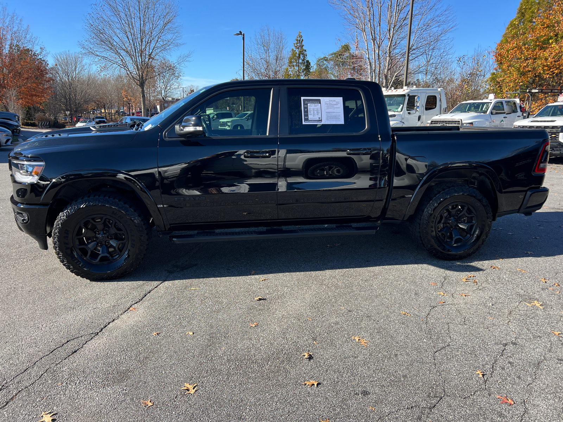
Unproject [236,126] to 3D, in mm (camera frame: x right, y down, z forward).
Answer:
(-457, -862, 3824)

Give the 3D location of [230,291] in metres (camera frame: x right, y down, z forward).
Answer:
(-0.49, 0.77, 3.62)

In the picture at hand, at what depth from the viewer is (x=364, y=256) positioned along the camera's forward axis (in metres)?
4.47

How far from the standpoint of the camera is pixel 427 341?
2.82m

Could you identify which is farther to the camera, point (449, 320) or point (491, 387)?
point (449, 320)

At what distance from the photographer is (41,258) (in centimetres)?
436

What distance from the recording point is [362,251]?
463 centimetres

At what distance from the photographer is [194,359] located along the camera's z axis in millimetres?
2615

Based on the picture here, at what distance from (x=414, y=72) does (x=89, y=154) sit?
24.5 m

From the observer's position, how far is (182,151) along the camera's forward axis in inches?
144

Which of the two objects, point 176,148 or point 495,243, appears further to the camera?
point 495,243

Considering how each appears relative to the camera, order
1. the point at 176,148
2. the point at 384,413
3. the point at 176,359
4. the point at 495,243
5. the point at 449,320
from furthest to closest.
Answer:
the point at 495,243, the point at 176,148, the point at 449,320, the point at 176,359, the point at 384,413

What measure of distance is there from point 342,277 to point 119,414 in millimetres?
2401

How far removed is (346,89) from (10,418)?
12.6ft

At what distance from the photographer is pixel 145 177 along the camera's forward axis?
3641mm

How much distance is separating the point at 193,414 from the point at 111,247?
2.23 metres

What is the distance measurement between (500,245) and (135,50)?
96.8 feet

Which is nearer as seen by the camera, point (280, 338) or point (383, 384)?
point (383, 384)

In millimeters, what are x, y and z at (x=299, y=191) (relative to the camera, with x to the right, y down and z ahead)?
(184, -198, 3879)

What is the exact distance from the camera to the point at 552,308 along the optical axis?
3.28m

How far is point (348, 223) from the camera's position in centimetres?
415

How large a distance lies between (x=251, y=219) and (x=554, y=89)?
22017 millimetres

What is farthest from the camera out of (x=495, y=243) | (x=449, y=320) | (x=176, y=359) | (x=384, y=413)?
(x=495, y=243)
